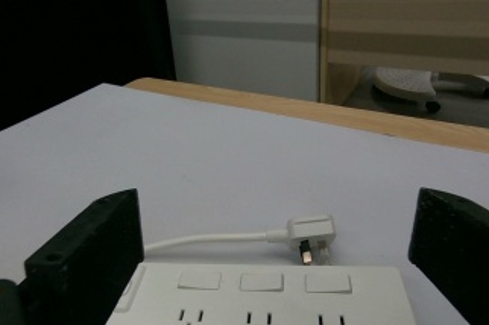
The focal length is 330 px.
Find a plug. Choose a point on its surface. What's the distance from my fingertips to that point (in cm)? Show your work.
Where the fingertips would meet: pixel (271, 201), depth: about 11.2 cm
Plug: pixel (312, 231), depth: about 24.9 cm
Ahead = object depth - fingertip depth = 24.9 - 11.2 = 13.7 cm
Right of the fingertips: about 4.1 cm
Down from the fingertips: about 3.1 cm
Distance = sqrt(ahead^2 + right^2 + down^2) = sqrt(13.7^2 + 4.1^2 + 3.1^2) = 14.6 cm
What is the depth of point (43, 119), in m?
0.559
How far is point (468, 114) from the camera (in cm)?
151.1
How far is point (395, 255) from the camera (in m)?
0.260
